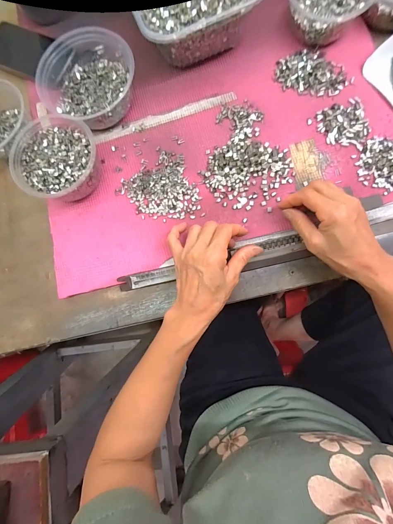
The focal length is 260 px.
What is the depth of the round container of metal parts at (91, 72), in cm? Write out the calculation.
Endpoints: (92, 26), (92, 130)
Real size ≈ 15.2 cm
Apparent size = 130 − 26 = 104 px
Distance = focal length × real size / apparent size = 260 × 15.2 / 104 = 38.0 cm
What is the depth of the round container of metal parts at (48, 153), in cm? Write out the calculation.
Endpoints: (8, 158), (99, 158)
Real size ≈ 12.8 cm
Apparent size = 99 − 8 = 91 px
Distance = focal length × real size / apparent size = 260 × 12.8 / 91 = 36.6 cm
